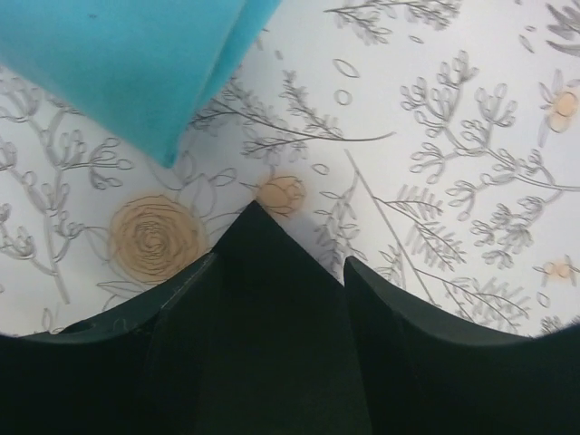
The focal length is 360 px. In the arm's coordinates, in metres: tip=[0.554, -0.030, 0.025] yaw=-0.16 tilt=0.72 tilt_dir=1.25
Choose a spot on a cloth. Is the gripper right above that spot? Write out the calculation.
Cloth: at (138, 63)
Spot straight below the gripper: (277, 259)
Offset right in the picture ≈ -0.047 m
Offset up in the picture ≈ 0.072 m
Picture right, in the arm's axes = (cos(yaw), sin(yaw)) = (cos(-0.16), sin(-0.16)) = (0.987, -0.159)
Picture up, in the arm's axes = (-sin(yaw), cos(yaw)) = (0.159, 0.987)
Move = offset right × picture right + offset up × picture up = -0.047 × (0.987, -0.159) + 0.072 × (0.159, 0.987) = (-0.035, 0.079) m
Target = tip + move = (0.554, -0.030) + (-0.035, 0.079) = (0.519, 0.049) m
Distance to move = √((-0.035)² + 0.079²) = 0.086 m
Lined up (within 0.02 m)? 0.086 ≥ 0.02, so no
